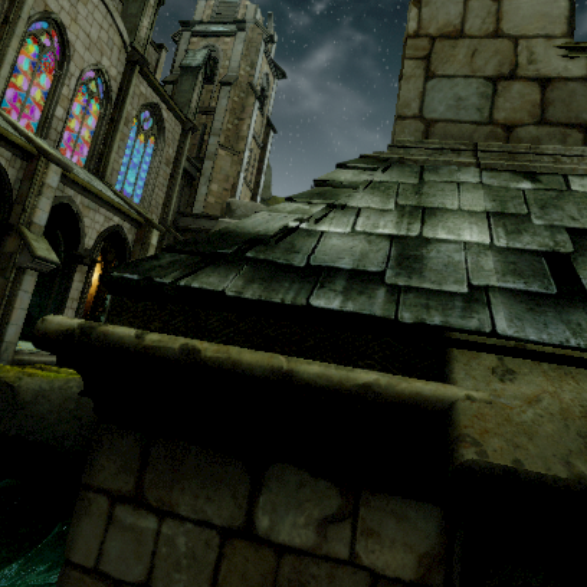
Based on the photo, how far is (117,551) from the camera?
7.08ft

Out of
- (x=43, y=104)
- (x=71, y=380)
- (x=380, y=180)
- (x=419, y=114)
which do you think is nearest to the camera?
(x=380, y=180)

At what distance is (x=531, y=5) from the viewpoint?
3693mm

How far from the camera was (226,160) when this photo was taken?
1128 inches

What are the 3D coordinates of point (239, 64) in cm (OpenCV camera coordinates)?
(-364, -1551, 2943)

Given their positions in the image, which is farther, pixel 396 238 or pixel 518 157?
pixel 518 157

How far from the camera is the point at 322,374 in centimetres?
187

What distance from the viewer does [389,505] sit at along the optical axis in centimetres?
199

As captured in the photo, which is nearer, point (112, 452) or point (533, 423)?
point (533, 423)

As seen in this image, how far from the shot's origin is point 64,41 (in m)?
16.1

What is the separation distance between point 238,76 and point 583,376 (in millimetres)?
31580

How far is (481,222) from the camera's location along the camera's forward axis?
9.03 ft

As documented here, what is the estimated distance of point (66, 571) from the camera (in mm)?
2198

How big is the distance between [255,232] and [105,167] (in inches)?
744

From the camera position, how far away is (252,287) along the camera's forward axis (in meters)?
2.29

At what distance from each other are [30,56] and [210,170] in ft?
36.1

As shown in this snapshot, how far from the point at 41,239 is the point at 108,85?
1009 centimetres

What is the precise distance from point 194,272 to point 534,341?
5.26ft

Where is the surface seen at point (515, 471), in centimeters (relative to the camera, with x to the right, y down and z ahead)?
(67, 53, 148)

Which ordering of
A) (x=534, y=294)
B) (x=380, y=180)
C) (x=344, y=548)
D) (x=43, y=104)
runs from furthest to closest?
(x=43, y=104)
(x=380, y=180)
(x=534, y=294)
(x=344, y=548)

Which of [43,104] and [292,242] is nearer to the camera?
[292,242]

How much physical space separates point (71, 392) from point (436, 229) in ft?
39.4

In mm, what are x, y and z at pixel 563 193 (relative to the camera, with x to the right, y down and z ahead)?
(1710, -650, 2932)
